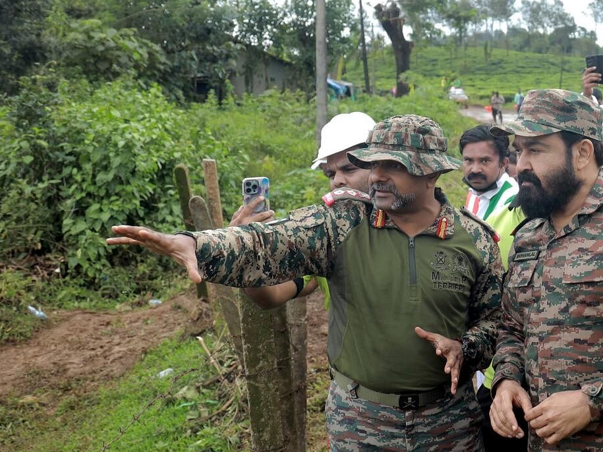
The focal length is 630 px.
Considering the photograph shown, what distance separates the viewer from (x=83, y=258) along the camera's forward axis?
755 cm

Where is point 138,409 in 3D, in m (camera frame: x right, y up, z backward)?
(-1.24, -1.40, -4.80)

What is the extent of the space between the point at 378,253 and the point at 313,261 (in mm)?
246

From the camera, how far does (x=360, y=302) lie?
224 cm

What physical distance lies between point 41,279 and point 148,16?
1135 centimetres

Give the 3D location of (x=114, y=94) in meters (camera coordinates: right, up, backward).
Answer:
(-2.92, 2.06, -9.86)

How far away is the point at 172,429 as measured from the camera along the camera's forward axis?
4.30 meters

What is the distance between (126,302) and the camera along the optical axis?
7.28 metres

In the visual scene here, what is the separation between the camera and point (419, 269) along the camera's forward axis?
2229mm

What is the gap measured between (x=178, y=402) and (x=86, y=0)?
13.9 meters

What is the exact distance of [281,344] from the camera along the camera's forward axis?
7.97 feet

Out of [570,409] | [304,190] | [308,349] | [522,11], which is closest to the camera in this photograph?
[570,409]

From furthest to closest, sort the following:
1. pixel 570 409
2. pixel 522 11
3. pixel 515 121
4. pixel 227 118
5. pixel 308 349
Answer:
pixel 522 11, pixel 227 118, pixel 308 349, pixel 515 121, pixel 570 409

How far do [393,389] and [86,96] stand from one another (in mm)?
9365

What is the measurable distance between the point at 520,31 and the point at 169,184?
6534cm

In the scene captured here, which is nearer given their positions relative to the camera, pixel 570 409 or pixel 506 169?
pixel 570 409

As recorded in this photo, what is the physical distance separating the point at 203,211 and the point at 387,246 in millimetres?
1631

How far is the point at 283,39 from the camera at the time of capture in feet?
76.4

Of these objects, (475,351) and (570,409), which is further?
(475,351)

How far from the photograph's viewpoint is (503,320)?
2265 millimetres

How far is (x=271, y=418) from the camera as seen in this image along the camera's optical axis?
2359 millimetres

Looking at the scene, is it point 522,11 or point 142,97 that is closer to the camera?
point 142,97

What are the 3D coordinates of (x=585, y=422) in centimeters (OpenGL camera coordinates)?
(82, -57, -180)
